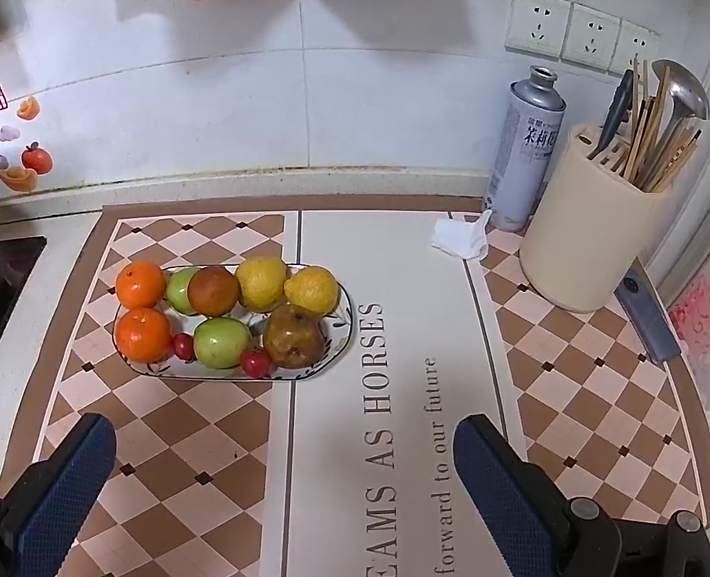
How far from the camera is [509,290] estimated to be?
0.545m

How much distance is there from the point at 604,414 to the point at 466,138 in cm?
42.3

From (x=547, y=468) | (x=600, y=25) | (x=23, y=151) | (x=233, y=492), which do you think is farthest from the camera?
(x=23, y=151)

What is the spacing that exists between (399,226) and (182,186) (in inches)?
13.14

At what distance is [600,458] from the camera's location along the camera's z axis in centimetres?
39.8

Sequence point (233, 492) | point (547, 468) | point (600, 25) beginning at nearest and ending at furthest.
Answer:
1. point (233, 492)
2. point (547, 468)
3. point (600, 25)

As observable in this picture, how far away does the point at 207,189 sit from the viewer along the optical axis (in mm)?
613

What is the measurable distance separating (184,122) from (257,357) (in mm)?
358

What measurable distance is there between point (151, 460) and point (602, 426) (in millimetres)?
503

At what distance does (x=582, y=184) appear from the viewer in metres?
0.420

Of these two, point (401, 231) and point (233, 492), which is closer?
point (233, 492)

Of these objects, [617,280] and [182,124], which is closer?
[617,280]

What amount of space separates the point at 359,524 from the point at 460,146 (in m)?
0.520

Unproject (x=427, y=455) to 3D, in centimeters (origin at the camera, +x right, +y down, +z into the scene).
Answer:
(7.7, 16.5, 40.1)

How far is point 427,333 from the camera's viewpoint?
49.5cm

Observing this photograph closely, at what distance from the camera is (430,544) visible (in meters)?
0.343

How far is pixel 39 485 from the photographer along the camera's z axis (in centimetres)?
6.7

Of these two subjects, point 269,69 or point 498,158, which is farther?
point 498,158

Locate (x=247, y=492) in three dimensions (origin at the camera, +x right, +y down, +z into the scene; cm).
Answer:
(-9.7, 19.6, 36.4)

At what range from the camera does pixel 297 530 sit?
34.5cm

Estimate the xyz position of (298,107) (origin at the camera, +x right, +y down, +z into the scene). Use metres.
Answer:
(-0.070, -0.246, 0.539)

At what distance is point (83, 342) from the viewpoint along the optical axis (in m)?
0.451

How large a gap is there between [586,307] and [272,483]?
1.464 ft
